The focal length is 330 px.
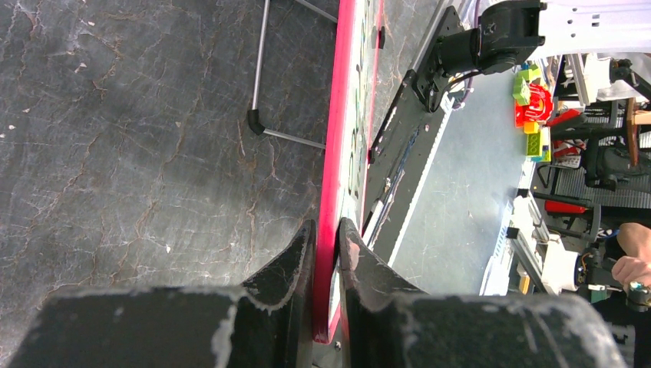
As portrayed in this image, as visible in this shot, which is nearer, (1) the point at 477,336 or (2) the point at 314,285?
(1) the point at 477,336

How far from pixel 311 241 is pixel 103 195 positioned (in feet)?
0.69

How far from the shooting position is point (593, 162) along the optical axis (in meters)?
3.54

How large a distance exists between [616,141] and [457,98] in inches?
153.81

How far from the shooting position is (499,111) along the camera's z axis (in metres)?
0.75

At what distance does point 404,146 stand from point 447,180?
5.70 inches

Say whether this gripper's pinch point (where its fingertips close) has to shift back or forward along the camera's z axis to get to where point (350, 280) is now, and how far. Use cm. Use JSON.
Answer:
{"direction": "back", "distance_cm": 6.7}

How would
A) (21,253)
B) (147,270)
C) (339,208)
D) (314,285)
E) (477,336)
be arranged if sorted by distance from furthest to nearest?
(147,270) > (21,253) > (339,208) > (314,285) > (477,336)

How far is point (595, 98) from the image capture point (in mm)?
1338

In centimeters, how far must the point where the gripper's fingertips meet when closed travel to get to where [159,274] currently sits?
19.7

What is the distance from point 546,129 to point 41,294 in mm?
1052

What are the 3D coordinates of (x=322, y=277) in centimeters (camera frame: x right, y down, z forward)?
(-0.2, 2.4, 8.5)

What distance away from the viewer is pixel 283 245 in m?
0.36

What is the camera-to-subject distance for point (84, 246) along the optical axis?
24.0cm

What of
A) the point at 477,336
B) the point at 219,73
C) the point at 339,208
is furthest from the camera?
the point at 219,73

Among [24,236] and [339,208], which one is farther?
[24,236]

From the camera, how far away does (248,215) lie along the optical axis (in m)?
0.33

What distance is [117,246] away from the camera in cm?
25.4

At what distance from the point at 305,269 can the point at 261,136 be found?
0.26 meters

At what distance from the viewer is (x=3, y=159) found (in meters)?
0.21

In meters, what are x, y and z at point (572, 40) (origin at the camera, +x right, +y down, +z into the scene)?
(0.320, -0.192, 0.434)

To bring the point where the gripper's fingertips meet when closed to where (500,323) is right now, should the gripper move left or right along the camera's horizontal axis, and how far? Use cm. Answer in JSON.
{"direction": "right", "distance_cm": 1.9}

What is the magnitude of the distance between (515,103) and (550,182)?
12.944 ft

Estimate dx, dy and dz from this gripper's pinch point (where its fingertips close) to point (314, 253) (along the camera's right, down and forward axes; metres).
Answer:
(-0.003, 0.003, -0.047)

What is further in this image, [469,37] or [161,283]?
[469,37]

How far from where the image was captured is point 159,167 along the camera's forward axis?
272mm

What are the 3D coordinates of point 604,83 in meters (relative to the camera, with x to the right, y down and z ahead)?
(1.057, -0.394, 1.268)
